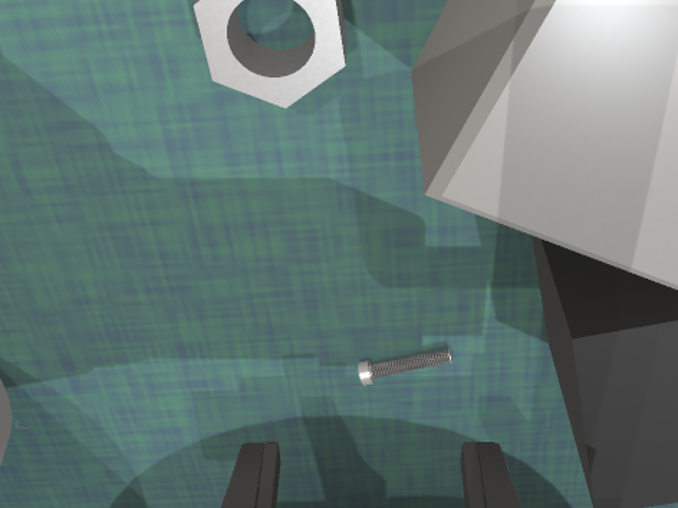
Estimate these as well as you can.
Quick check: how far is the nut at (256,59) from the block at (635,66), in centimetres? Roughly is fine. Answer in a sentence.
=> They're about 6 cm apart.
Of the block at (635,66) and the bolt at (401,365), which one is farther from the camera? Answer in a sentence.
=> It's the bolt.
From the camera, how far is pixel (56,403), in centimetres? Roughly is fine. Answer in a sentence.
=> I'd say 17 cm.
